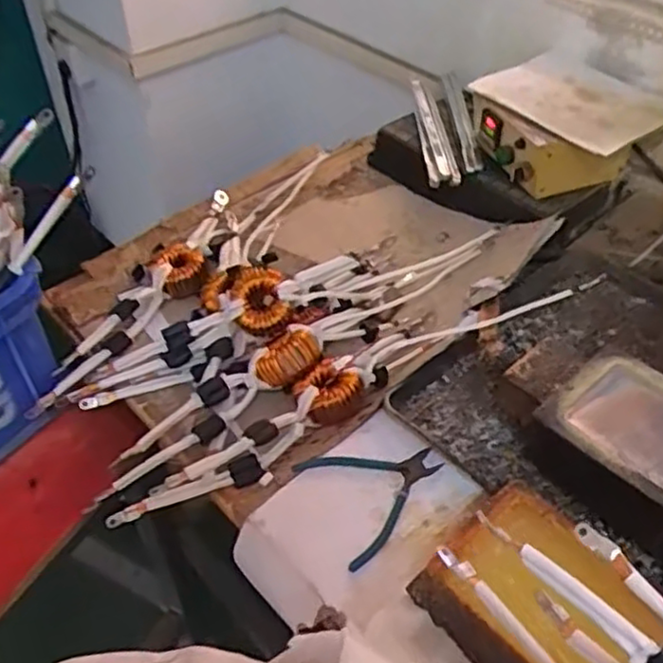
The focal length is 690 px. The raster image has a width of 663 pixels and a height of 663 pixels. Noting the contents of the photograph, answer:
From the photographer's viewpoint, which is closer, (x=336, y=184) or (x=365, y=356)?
(x=365, y=356)

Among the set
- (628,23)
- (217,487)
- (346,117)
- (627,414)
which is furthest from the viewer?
(346,117)

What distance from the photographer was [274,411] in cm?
79.8

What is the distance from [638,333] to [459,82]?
575 mm

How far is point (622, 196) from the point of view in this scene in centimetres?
107.8

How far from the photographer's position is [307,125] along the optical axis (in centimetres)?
170.4

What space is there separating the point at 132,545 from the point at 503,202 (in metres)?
0.88

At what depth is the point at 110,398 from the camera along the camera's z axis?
0.82 metres

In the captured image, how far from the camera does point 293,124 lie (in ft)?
5.54

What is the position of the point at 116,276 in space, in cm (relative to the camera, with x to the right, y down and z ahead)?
(-30.4, -7.8, 98.8)

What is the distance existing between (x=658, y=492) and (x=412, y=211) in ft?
1.93

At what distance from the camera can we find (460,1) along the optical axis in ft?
4.46

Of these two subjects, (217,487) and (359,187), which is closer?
(217,487)

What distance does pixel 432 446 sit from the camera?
0.74m

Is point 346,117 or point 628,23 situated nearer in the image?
point 628,23

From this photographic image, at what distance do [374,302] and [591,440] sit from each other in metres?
0.34

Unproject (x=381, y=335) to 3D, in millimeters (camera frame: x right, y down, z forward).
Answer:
(64, 5, 874)

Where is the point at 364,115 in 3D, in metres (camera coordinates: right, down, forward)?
(0.082, -0.532, 1.702)

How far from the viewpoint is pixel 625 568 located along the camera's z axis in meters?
0.46

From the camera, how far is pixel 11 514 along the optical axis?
772 millimetres

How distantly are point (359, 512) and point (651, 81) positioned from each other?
79.0 cm

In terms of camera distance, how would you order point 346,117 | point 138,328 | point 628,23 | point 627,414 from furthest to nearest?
point 346,117 → point 628,23 → point 138,328 → point 627,414

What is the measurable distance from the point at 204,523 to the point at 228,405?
2.272 feet
